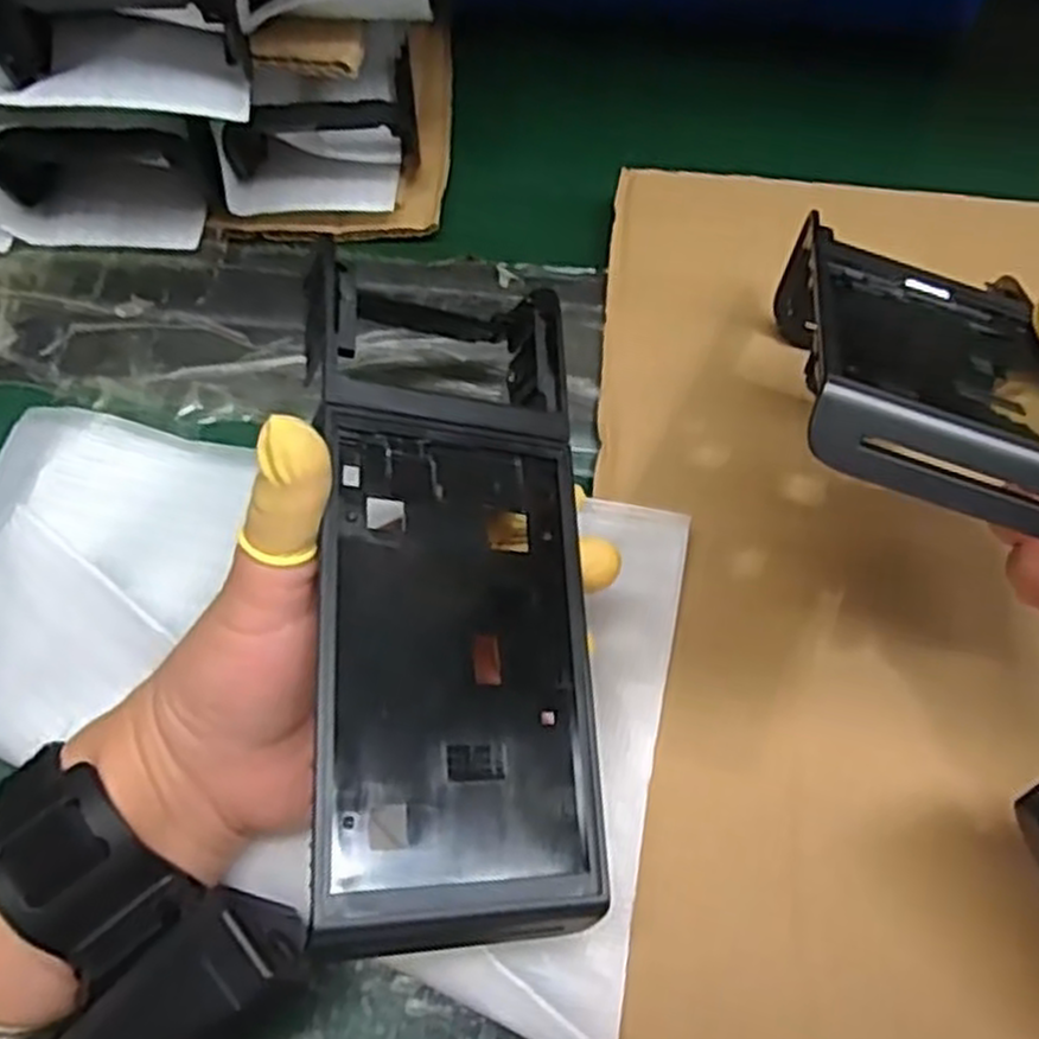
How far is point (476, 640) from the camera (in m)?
0.252
